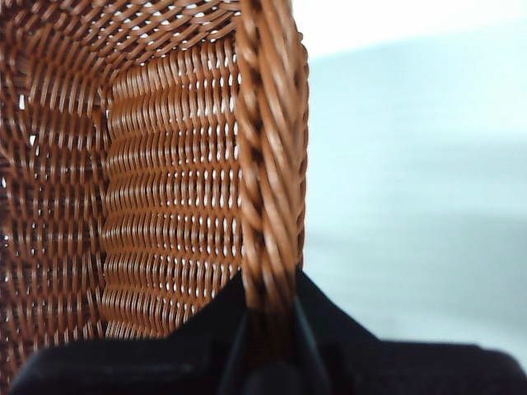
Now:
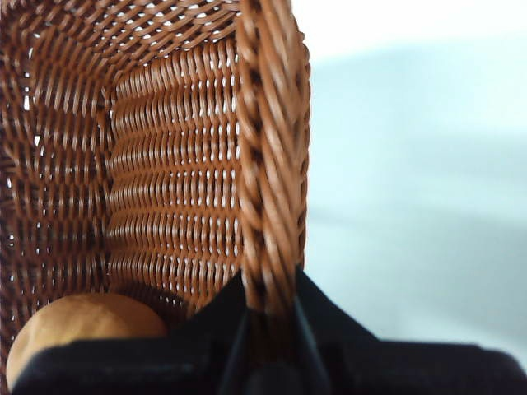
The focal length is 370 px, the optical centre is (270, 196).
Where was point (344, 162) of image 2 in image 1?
hidden
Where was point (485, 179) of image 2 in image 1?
[400, 202]
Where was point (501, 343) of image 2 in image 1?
hidden
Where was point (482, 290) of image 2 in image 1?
[405, 305]
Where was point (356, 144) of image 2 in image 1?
hidden
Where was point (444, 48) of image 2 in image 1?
[358, 88]
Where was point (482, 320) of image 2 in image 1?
[407, 333]
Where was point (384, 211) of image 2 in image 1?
[318, 238]
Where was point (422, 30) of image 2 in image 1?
[340, 73]
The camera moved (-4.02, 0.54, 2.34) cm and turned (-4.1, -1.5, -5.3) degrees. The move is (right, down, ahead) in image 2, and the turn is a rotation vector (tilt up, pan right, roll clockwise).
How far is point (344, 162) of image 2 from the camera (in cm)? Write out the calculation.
Match in image 1: hidden, so can't triangulate
Depth by eye ≈ 30.1 cm
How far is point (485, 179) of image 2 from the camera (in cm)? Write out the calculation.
Match in image 1: (400, 202)
Lens distortion: small
Without the rotation = (400, 202) rotated by (4.1, 1.5, 5.3) degrees = (411, 188)
Parallax in x = 411 − 485 = -74 px
Pixels from centre = 411 − 270 = 141 px
Depth = (focal length × move right − pixels from centre × move ahead) / parallax = (370 × (-4.02) − 141 × 2.34) / (-74) = (-1487.4 − 329.94) / (-74) = -1817.34 / (-74) = 24.6 cm
